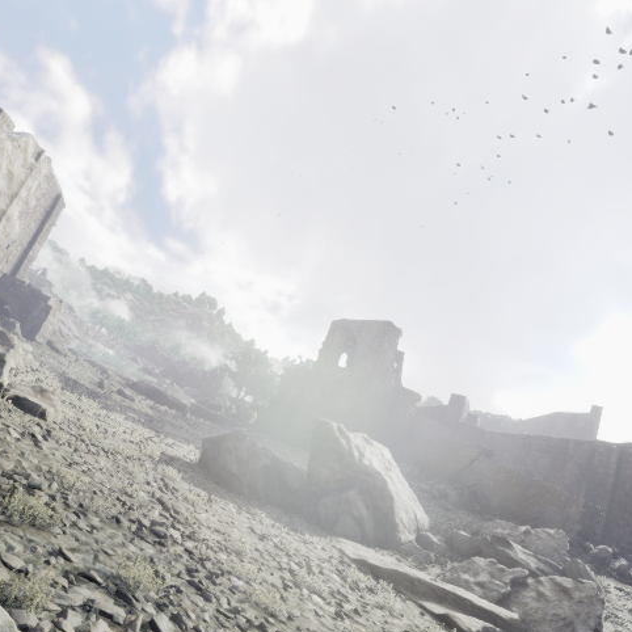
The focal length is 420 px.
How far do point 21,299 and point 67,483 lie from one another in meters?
25.4

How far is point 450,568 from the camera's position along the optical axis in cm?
1208

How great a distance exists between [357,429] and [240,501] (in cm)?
2029

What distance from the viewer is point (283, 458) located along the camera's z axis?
83.6 feet

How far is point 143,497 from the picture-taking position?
6.32 m

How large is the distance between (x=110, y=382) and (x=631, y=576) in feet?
101

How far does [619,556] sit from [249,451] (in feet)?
45.6

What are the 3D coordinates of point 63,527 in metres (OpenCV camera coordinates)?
(-2.38, 2.00, 3.59)

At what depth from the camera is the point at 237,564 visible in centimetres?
550

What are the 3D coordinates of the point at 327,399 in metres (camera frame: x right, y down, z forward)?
(0.78, 6.73, 32.75)

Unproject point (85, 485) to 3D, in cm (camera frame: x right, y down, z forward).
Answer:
(-305, 226, 512)

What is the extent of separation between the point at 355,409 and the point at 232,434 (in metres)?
18.6

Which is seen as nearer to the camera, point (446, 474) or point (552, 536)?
point (552, 536)

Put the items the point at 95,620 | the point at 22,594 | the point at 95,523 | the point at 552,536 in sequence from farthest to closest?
the point at 552,536 > the point at 95,523 > the point at 95,620 > the point at 22,594

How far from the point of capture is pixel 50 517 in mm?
3719

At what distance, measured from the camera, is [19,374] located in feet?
37.4

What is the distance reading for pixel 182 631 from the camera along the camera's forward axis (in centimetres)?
297

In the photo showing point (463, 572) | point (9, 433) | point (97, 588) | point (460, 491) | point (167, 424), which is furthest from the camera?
point (167, 424)

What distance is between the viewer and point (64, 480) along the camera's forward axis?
191 inches

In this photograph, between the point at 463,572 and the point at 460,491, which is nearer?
the point at 463,572

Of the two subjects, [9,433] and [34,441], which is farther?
[34,441]

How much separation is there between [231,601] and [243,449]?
896cm

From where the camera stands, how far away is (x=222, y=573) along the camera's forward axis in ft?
15.5
